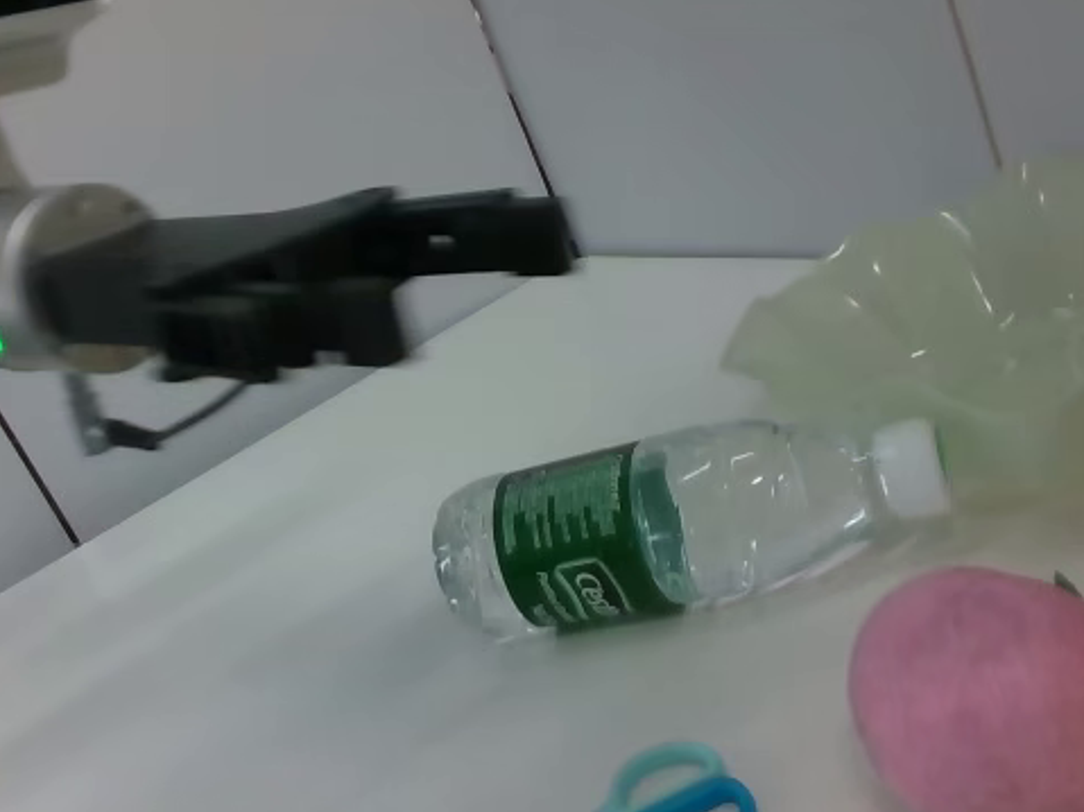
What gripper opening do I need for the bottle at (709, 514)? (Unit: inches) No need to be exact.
2 inches

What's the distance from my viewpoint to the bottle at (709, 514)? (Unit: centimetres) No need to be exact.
45 centimetres

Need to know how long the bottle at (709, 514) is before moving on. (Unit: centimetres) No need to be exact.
17 centimetres

